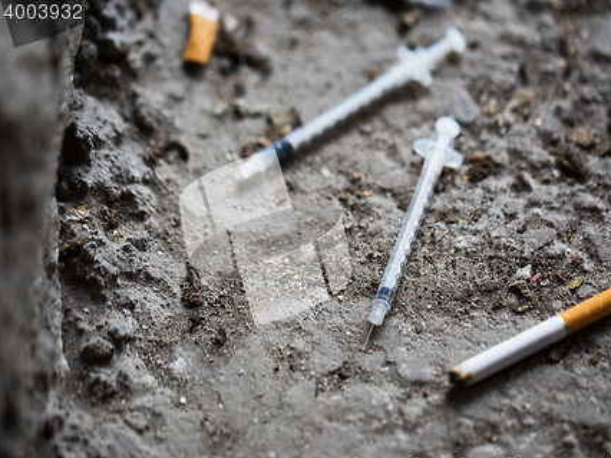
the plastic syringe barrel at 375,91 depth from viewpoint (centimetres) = 22.8
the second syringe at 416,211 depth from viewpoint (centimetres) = 19.6
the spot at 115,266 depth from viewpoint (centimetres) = 17.4
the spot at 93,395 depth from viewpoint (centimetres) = 15.8
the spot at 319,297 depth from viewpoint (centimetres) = 18.3
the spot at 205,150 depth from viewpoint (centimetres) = 21.5
